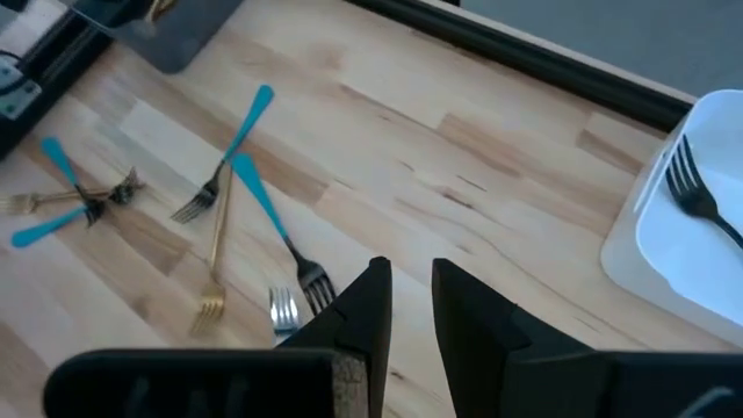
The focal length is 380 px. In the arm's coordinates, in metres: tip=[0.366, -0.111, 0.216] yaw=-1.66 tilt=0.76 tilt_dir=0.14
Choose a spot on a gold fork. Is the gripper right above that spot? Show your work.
Gold fork: pixel (215, 261)
Spot straight below the gripper: (448, 330)
Offset right in the picture ≈ -0.218 m
Offset up in the picture ≈ 0.065 m
Picture right, in the arm's axes = (cos(yaw), sin(yaw)) = (cos(-1.66), sin(-1.66)) = (-0.089, -0.996)
Picture up, in the arm's axes = (-sin(yaw), cos(yaw)) = (0.996, -0.089)
Move = offset right × picture right + offset up × picture up = -0.218 × (-0.089, -0.996) + 0.065 × (0.996, -0.089) = (0.084, 0.211) m
Target = tip + move = (0.366, -0.111) + (0.084, 0.211) = (0.450, 0.100) m
Distance to move = √(0.084² + 0.211²) = 0.227 m
Lined up (within 0.02 m)? 0.227 ≥ 0.02, so no
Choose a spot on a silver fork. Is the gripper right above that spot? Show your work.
Silver fork: pixel (285, 308)
Spot straight below the gripper: (448, 330)
Offset right in the picture ≈ -0.142 m
Offset up in the picture ≈ 0.019 m
Picture right, in the arm's axes = (cos(yaw), sin(yaw)) = (cos(-1.66), sin(-1.66)) = (-0.089, -0.996)
Picture up, in the arm's axes = (-sin(yaw), cos(yaw)) = (0.996, -0.089)
Move = offset right × picture right + offset up × picture up = -0.142 × (-0.089, -0.996) + 0.019 × (0.996, -0.089) = (0.032, 0.140) m
Target = tip + move = (0.366, -0.111) + (0.032, 0.140) = (0.398, 0.029) m
Distance to move = √(0.032² + 0.140²) = 0.144 m
Lined up (within 0.02 m)? 0.144 ≥ 0.02, so no
